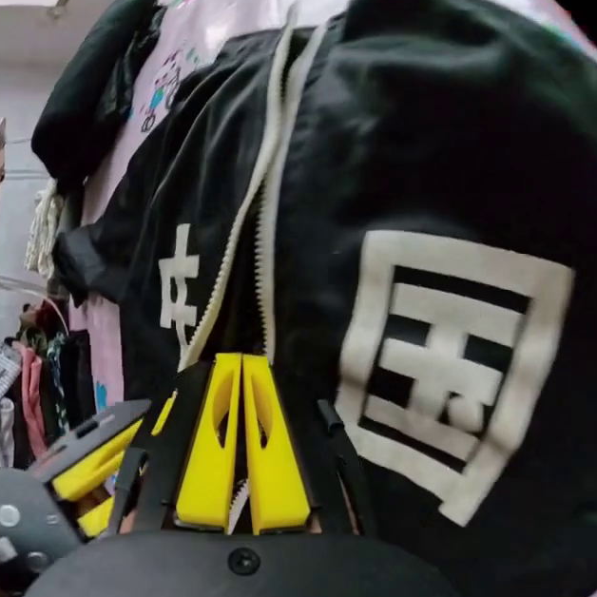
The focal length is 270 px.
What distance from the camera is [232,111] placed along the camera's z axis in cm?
16.2

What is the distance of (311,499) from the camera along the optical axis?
2.17 inches

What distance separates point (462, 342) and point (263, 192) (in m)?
0.129

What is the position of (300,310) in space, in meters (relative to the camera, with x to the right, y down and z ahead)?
(0.001, 0.006, 0.150)

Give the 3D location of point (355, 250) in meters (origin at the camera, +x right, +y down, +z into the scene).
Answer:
(0.028, -0.024, 0.135)

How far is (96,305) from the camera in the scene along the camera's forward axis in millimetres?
465

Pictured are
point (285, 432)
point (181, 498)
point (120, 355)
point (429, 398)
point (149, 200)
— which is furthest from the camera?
point (120, 355)

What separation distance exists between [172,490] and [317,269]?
0.121 meters

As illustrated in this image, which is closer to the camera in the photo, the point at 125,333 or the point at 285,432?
the point at 285,432

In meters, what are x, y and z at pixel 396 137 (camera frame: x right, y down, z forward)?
(0.048, -0.075, 0.113)

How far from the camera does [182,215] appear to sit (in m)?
0.207

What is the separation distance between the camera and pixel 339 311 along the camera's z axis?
139 mm

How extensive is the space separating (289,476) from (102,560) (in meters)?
0.050

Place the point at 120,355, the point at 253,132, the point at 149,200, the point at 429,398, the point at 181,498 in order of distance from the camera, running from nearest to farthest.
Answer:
the point at 181,498, the point at 429,398, the point at 253,132, the point at 149,200, the point at 120,355

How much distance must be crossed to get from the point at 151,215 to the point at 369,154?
0.651 ft

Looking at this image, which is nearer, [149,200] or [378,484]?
[378,484]

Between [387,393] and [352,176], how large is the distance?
108mm

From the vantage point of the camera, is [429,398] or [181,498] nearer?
[181,498]

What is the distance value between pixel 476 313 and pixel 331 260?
0.241ft

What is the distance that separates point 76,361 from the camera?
0.472 m

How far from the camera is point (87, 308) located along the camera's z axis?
1.661ft

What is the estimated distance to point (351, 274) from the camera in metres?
0.136

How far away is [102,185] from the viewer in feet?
1.593
